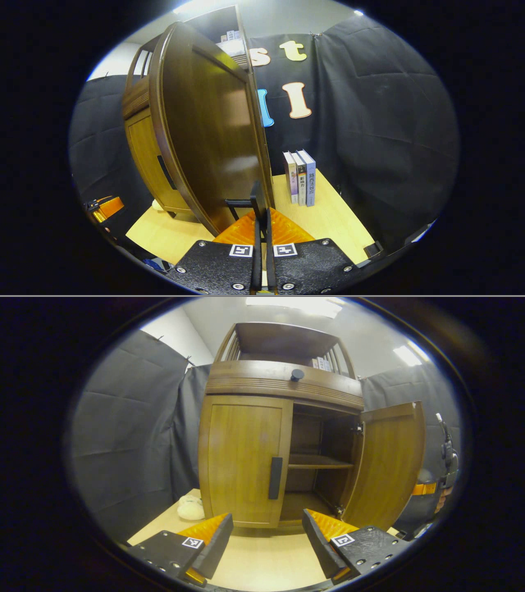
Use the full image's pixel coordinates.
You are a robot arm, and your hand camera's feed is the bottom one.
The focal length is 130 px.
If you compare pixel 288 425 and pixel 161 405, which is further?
pixel 161 405

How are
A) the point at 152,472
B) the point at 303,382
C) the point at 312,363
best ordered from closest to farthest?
1. the point at 303,382
2. the point at 312,363
3. the point at 152,472

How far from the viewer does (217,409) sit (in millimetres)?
367

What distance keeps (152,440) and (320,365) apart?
58.01 inches

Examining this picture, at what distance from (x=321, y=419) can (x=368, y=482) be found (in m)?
0.528

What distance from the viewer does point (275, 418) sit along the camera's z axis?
0.383m

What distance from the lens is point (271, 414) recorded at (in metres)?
0.381

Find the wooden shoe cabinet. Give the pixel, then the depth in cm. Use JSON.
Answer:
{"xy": [283, 384], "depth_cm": 37.0}

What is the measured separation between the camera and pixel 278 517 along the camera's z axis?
0.416m

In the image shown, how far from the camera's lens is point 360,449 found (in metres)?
0.398

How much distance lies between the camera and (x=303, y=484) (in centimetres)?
80.6

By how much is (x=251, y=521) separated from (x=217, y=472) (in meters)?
0.248

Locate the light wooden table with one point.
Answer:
(262, 559)

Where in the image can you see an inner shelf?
(317, 461)

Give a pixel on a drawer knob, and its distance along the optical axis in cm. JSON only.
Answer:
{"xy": [297, 375], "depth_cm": 33.3}

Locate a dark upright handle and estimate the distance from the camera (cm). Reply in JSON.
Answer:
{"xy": [275, 478], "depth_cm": 37.1}

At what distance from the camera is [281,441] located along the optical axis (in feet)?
1.275

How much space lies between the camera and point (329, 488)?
0.593 metres

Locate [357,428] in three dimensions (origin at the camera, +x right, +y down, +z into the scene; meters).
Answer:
(0.367, -0.080, 0.403)

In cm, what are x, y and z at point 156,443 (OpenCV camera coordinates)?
(-100.3, -3.8, 95.2)

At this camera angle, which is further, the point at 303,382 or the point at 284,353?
the point at 284,353

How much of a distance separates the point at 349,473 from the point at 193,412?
138.8 centimetres
